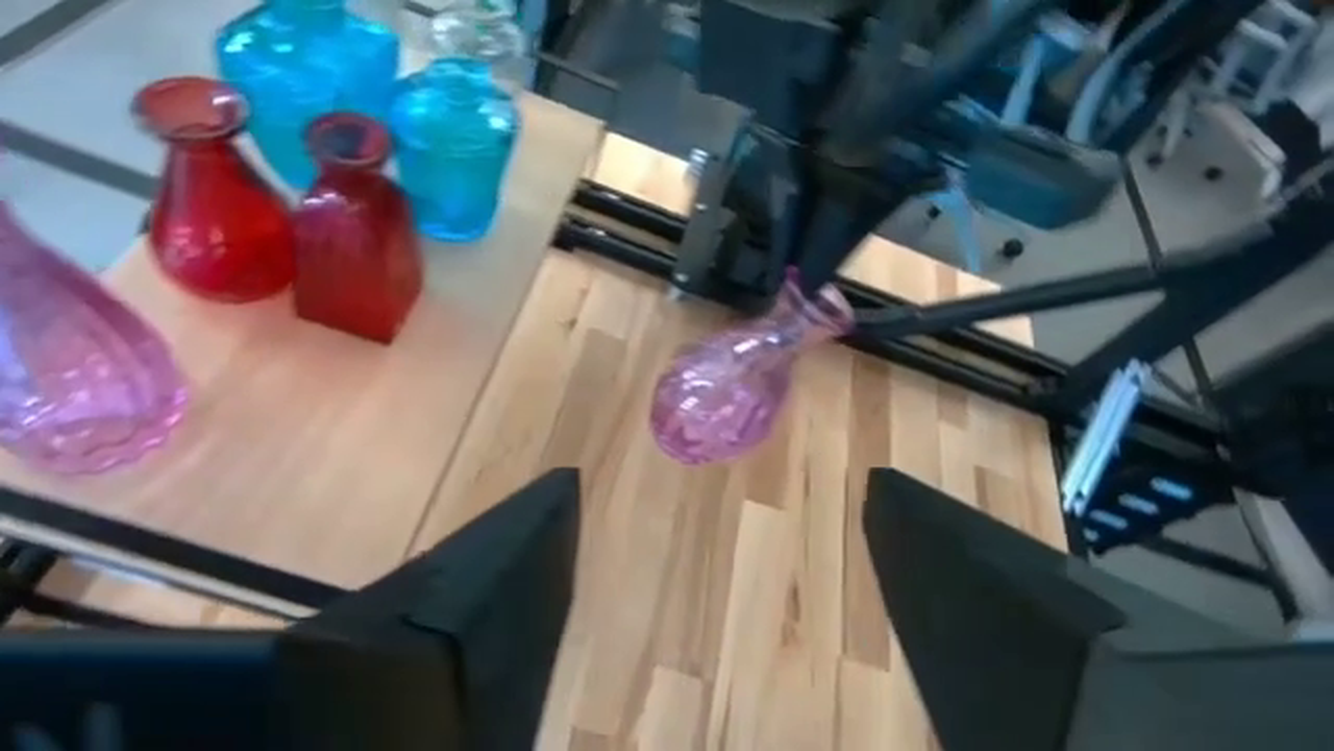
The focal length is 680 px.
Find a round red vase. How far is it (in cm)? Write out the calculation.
Position in the image: (219, 226)
Opposite edges: (202, 79), (228, 300)
Span in the image = √((228 - 202)² + (300 - 79)²) = 223 px
Physical span ≈ 10.5 cm
Depth = focal length · physical span / span in the image = 680 · 10.5 / 223 = 32.0 cm
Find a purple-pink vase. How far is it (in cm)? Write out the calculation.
Position in the image: (720, 395)
Opposite edges: (673, 458), (801, 293)
Span in the image = √((801 - 673)² + (458 - 293)²) = 209 px
Physical span ≈ 10.0 cm
Depth = focal length · physical span / span in the image = 680 · 10.0 / 209 = 32.5 cm
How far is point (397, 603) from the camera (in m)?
0.06
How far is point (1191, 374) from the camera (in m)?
2.38
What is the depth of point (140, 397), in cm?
28.2
